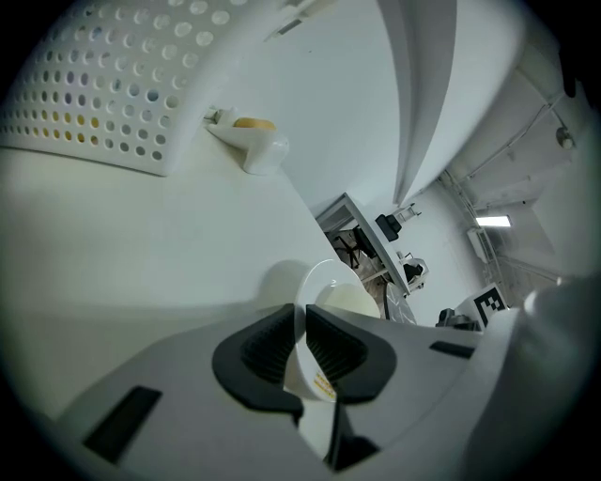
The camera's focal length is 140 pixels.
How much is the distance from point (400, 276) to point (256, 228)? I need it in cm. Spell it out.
One hundred twenty-one centimetres.
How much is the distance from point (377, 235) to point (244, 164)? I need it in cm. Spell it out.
One hundred twenty-two centimetres.
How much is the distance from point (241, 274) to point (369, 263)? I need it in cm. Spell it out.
Three hundred sixty centimetres.
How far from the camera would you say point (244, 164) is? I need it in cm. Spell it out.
Twenty-one centimetres.
